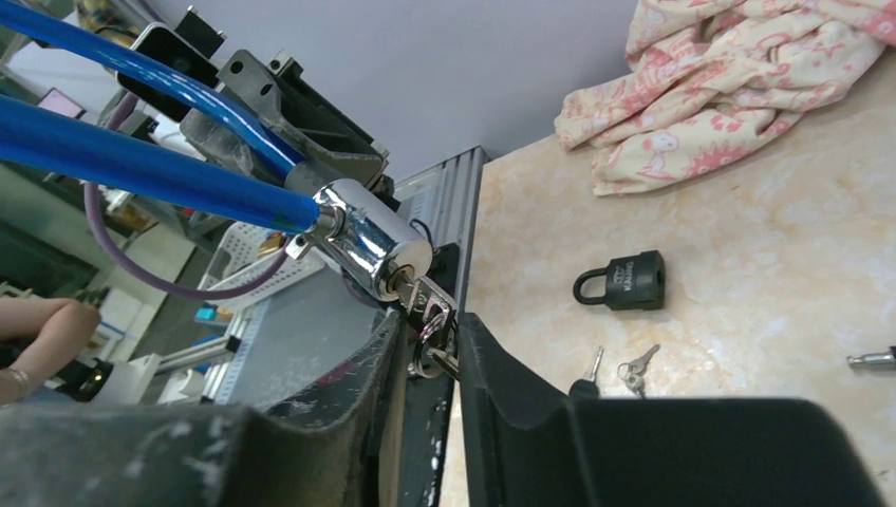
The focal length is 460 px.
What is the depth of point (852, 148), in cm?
40.1
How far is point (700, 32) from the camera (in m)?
0.521
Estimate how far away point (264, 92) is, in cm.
23.0
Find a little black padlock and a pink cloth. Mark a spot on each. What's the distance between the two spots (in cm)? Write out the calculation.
Little black padlock: at (636, 274), depth ≈ 42.8 cm
Pink cloth: at (742, 62), depth ≈ 43.5 cm
Gap in the image plane ≈ 22.9 cm
Depth gap = 43.5 − 42.8 = 0.7 cm
Total distance = √(gap in the image plane² + depth gap²) = √(22.9² + 0.7²) = 22.9 cm
